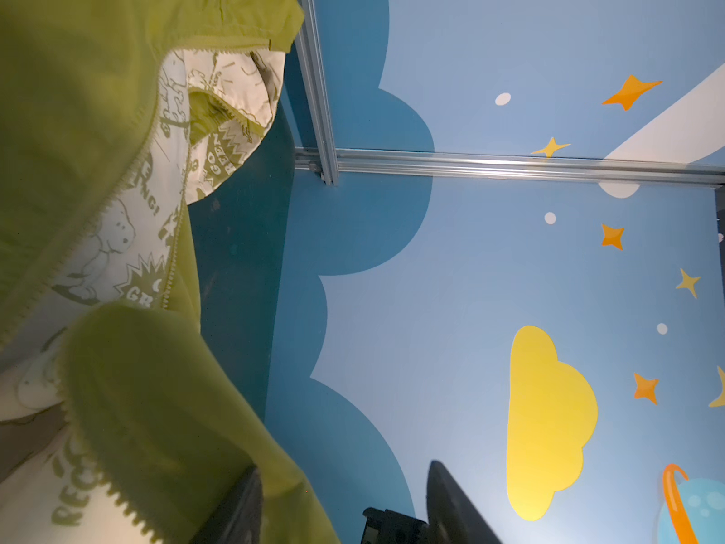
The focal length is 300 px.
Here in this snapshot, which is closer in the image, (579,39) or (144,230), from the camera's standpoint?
(144,230)

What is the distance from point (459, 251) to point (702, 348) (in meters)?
0.528

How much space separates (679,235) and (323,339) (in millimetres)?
806

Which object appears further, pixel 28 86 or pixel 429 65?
pixel 429 65

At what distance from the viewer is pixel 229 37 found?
208 millimetres

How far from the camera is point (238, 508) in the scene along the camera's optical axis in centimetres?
6.0

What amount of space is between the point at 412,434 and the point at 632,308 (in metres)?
0.531

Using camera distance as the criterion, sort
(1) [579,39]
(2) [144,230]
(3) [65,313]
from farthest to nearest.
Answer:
(1) [579,39] > (2) [144,230] > (3) [65,313]

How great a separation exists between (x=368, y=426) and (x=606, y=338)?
52.8 centimetres

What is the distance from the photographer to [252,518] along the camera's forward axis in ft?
0.221

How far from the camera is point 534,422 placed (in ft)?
2.018

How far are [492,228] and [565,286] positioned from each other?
0.191 m

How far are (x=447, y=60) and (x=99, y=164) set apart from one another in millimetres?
519

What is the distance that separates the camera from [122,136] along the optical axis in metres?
0.141

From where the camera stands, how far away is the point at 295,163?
67.8 cm

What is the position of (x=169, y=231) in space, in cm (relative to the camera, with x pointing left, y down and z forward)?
(13.6, -2.6, 20.9)

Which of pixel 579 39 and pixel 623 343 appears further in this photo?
pixel 623 343

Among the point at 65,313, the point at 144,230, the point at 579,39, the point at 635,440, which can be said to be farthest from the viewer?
the point at 635,440

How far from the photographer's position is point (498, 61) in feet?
1.665

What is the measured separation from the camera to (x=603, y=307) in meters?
0.673

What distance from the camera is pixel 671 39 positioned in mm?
475

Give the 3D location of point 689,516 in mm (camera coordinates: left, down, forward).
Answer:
(-635, 442, 589)

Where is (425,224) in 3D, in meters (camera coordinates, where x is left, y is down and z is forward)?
(-0.137, -0.092, 0.693)
